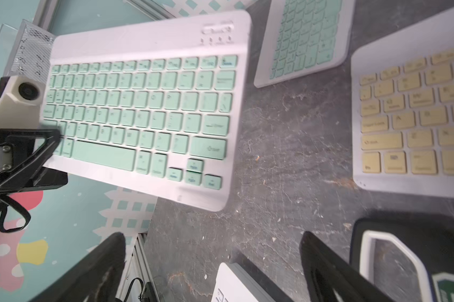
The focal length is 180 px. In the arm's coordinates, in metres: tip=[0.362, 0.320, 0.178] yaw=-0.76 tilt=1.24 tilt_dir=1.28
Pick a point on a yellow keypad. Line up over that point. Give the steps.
Yellow keypad: at (415, 122)
Going straight down, the gripper lands at: (344, 254)
Gap right in the picture ≈ 0.092 m
Gap up in the picture ≈ 0.096 m
Picture right, in the arm's axes = (cos(yaw), sin(yaw)) = (cos(-0.76), sin(-0.76)) = (0.725, -0.689)
Picture up, in the arm's axes = (-sin(yaw), cos(yaw)) = (0.689, 0.725)
Move = gap right * picture right + gap up * picture up = 0.092 * (0.725, -0.689) + 0.096 * (0.689, 0.725) = (0.133, 0.006) m
Target = tip + move = (0.362, 0.320) + (0.133, 0.006) = (0.495, 0.326) m
Length of the move = sqrt(0.133^2 + 0.006^2) = 0.133 m
Lined up before moving (within 0.02 m)? 0.133 >= 0.02, so no
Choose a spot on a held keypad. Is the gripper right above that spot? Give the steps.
Held keypad: at (140, 111)
Going straight down, the gripper lands at: (344, 254)
Gap right in the picture ≈ -0.057 m
Gap up in the picture ≈ 0.105 m
Picture right, in the arm's axes = (cos(yaw), sin(yaw)) = (cos(-0.76), sin(-0.76)) = (0.725, -0.689)
Picture up, in the arm's axes = (-sin(yaw), cos(yaw)) = (0.689, 0.725)
Move = gap right * picture right + gap up * picture up = -0.057 * (0.725, -0.689) + 0.105 * (0.689, 0.725) = (0.031, 0.115) m
Target = tip + move = (0.362, 0.320) + (0.031, 0.115) = (0.393, 0.435) m
Length of the move = sqrt(0.031^2 + 0.115^2) = 0.119 m
Lined up (within 0.02 m)? 0.119 >= 0.02, so no
